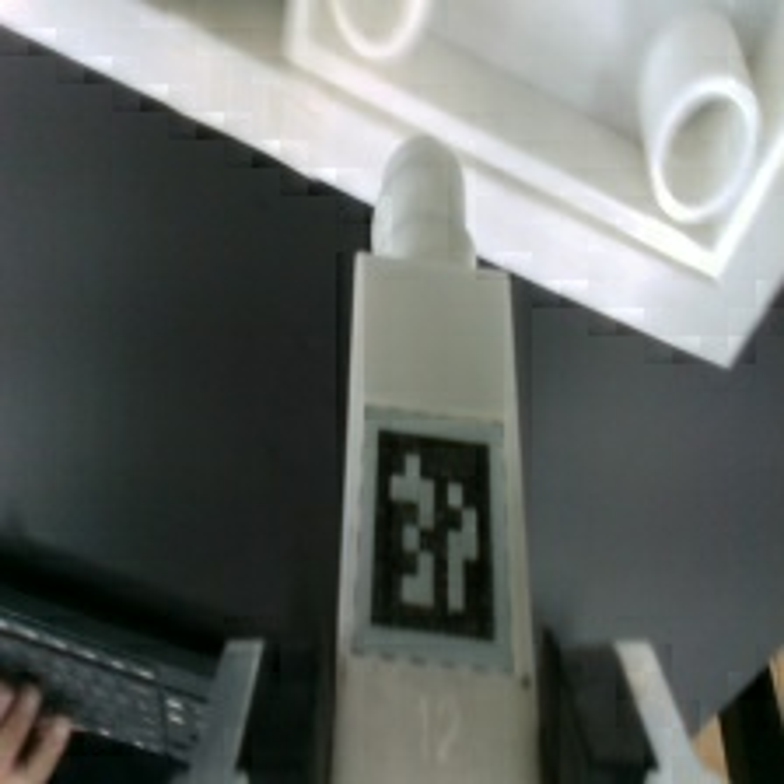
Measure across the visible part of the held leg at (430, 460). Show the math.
Actual size ≈ 2.5 cm
Opposite edges: (348, 460), (519, 460)
Apparent size = 519 - 348 = 171 px
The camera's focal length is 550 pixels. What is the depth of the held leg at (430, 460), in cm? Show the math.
Depth = focal length · actual size / apparent size = 550 · 2.5 / 171 = 8.0 cm
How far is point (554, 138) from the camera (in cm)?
20.2
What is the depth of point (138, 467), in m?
0.348
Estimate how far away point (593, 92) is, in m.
0.208
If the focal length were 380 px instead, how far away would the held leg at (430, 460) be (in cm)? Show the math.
Depth = focal length · actual size / apparent size = 380 · 2.5 / 171 = 5.6 cm
